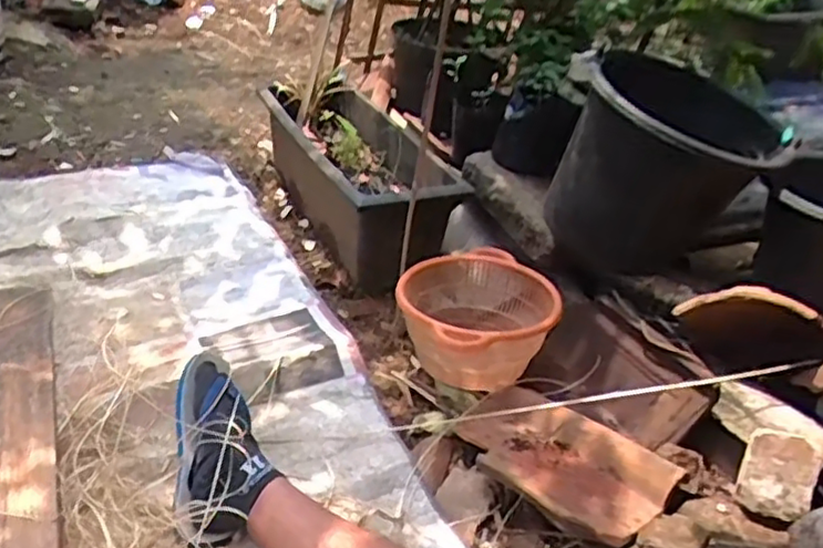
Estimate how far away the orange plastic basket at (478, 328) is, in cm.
119.0
